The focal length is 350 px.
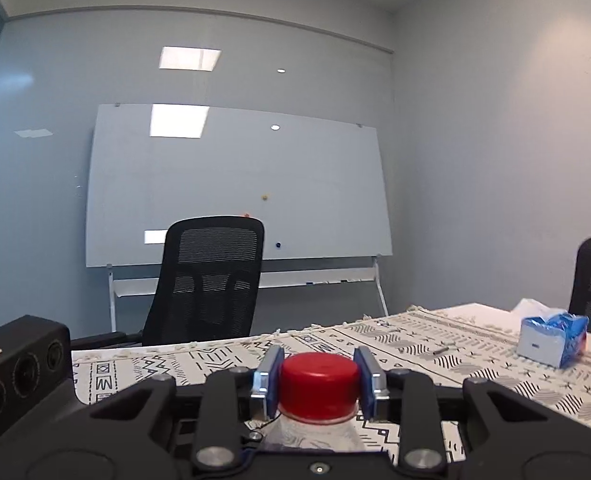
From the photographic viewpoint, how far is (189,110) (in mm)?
1876

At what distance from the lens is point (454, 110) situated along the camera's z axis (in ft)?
6.30

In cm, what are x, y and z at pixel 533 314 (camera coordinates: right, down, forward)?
(45.9, 13.7, 56.7)

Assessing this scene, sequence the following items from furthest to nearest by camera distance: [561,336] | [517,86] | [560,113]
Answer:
[517,86], [560,113], [561,336]

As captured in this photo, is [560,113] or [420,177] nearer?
[560,113]

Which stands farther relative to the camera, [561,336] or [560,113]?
[560,113]

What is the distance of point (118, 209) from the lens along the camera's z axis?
166.2 cm

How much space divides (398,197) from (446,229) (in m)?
0.46

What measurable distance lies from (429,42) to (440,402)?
8.529 ft

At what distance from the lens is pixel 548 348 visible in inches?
19.08

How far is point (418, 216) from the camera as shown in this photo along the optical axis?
7.269 ft

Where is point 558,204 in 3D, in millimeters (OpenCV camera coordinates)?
(1223, -193, 1329)

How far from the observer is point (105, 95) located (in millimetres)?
1738

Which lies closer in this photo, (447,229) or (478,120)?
(478,120)

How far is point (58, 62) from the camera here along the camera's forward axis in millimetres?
1616

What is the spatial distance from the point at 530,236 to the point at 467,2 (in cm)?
155.3

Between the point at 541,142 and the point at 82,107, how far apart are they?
8.063ft

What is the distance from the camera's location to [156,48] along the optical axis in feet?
6.07

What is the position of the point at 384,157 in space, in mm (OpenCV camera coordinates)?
(600, -571, 2343)

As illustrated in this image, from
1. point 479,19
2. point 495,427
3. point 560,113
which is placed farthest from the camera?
point 479,19

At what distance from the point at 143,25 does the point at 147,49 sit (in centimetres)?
20.4

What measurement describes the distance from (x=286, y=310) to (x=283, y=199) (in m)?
0.63

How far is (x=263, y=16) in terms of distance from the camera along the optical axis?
206.6 centimetres
